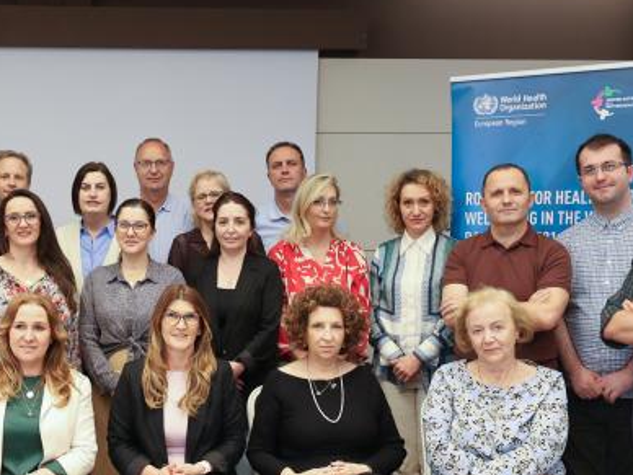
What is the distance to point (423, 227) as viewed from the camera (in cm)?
367

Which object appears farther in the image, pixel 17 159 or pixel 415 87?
pixel 415 87

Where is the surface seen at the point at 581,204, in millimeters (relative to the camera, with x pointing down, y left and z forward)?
(-136, -1204, 4020)

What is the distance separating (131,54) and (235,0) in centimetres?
117

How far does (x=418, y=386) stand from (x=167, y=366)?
3.89 feet

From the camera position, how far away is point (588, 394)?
11.3 ft

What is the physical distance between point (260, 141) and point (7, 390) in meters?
3.27

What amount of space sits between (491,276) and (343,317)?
2.45 ft

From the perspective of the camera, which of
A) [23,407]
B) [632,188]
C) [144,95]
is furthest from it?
[144,95]

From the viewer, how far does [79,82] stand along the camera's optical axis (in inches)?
211

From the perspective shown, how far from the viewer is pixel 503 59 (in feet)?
21.9

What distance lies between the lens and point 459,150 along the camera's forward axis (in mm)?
4213

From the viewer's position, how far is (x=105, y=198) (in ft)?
11.9

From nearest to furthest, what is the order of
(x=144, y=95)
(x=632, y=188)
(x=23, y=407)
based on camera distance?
(x=23, y=407), (x=632, y=188), (x=144, y=95)

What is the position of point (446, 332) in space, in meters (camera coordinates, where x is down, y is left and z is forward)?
(0.41, -0.53, 3.48)

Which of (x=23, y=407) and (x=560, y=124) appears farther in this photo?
(x=560, y=124)

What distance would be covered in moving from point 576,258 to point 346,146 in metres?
2.49

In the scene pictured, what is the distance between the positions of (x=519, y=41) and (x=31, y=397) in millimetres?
5343

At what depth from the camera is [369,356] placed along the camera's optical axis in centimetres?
359

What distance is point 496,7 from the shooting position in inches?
271

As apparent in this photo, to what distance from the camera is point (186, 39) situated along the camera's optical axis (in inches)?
216

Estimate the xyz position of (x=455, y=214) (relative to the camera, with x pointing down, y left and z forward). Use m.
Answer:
(-0.10, -0.66, 4.13)

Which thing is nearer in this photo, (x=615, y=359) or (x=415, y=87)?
(x=615, y=359)
